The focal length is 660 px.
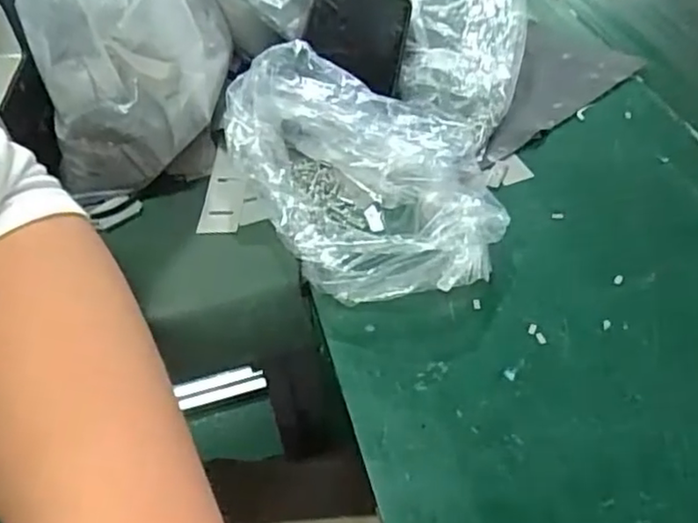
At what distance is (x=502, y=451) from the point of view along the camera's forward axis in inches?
12.38

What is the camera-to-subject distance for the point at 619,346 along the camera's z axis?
34.8 centimetres

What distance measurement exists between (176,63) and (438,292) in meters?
0.216

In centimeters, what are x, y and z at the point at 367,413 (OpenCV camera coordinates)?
(0.9, 7.5, 33.0)

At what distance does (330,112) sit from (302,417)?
0.261 meters

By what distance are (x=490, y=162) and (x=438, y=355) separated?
0.157 meters

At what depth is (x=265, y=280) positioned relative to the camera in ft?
1.231

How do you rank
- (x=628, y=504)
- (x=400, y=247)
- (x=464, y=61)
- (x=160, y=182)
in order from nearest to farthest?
(x=628, y=504), (x=400, y=247), (x=160, y=182), (x=464, y=61)

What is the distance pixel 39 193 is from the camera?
0.999 ft

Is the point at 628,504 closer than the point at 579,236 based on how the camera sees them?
Yes

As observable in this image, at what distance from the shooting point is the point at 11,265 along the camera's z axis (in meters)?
0.278

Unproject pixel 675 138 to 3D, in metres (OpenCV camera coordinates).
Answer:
(0.224, -0.085, 0.455)

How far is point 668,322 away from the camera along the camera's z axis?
35.5 centimetres

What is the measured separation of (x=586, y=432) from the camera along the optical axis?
0.320 metres

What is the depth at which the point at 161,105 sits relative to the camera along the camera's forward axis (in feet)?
1.316

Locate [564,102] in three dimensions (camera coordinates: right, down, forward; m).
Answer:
(0.155, -0.115, 0.473)

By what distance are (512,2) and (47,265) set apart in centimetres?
43.3

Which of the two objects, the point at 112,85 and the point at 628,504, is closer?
the point at 628,504

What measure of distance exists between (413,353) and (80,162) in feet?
0.756

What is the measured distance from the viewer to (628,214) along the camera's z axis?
1.332 ft

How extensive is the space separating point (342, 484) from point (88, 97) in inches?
12.89

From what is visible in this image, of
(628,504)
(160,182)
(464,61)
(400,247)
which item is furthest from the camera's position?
(464,61)

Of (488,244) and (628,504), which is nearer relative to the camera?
(628,504)
